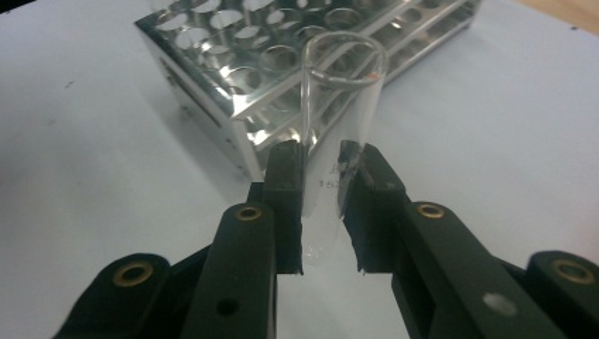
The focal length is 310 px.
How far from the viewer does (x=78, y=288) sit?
176 millimetres

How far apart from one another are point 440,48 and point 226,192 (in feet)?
0.707

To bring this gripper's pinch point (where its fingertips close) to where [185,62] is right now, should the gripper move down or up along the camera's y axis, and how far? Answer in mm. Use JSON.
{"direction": "up", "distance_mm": 62}

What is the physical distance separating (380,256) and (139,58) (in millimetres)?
282

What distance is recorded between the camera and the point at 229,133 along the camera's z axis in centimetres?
16.3

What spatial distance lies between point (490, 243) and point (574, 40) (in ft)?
0.699

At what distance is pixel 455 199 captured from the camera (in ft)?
0.632

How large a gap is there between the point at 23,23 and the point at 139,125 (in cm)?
20.4

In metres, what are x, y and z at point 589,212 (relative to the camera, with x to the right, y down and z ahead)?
(0.175, 0.026, 0.184)

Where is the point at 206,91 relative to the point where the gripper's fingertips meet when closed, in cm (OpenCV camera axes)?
(-5.4, -4.5, 3.7)

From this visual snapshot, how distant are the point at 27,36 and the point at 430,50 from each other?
0.375 m

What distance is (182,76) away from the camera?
6.47 inches

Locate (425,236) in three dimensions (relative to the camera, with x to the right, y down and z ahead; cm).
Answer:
(2.7, 1.4, 6.5)

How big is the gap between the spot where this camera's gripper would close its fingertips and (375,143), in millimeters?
117

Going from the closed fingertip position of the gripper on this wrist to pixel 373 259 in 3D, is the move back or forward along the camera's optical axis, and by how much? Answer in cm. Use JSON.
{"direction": "back", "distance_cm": 3.1}

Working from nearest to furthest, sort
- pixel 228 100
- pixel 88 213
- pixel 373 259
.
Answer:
pixel 373 259, pixel 228 100, pixel 88 213

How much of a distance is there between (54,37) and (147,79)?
0.407ft

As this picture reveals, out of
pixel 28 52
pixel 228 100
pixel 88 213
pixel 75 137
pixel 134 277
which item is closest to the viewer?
pixel 134 277

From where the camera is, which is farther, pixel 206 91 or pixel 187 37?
pixel 187 37

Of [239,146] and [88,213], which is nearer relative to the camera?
[239,146]

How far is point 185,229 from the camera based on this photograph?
0.626ft

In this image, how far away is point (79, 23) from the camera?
0.305m

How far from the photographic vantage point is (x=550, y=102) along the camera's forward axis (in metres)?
0.228

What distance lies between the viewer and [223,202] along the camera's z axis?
19.9 cm

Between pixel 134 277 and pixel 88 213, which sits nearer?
pixel 134 277

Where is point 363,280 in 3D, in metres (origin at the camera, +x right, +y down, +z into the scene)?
(0.036, 0.062, 0.171)

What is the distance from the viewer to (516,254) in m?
0.174
